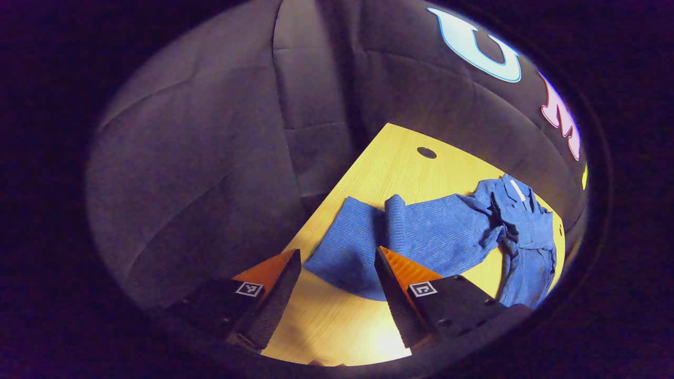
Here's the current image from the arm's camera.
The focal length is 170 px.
[request] Find the depth of the spot at (297, 110). Use centimeters. Return JSON.
[reply] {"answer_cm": 49}
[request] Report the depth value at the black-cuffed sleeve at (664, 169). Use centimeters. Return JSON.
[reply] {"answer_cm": null}
[request] Locate the tabletop and estimate the distance from the camera (centimeters). Return JSON.
[reply] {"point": [426, 152], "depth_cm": 38}
